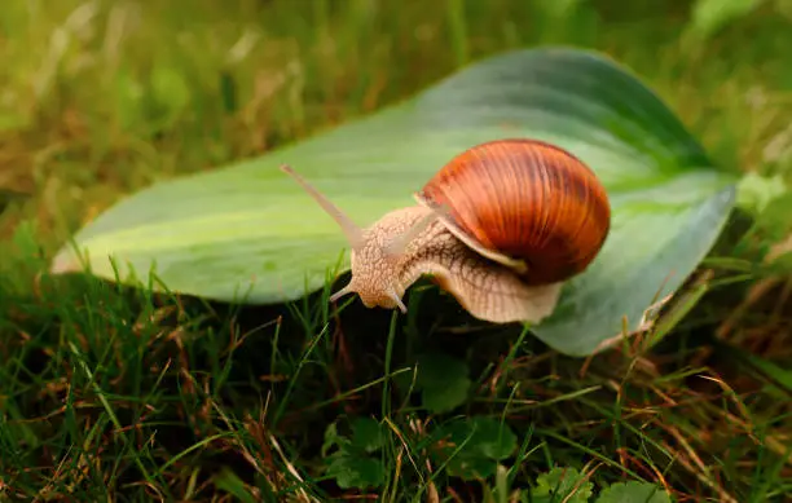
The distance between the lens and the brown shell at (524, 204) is 216 mm.
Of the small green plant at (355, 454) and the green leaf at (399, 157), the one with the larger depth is the green leaf.
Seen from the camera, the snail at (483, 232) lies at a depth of 220 mm.
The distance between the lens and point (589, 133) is 259 mm.
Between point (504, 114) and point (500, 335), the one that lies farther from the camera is point (504, 114).
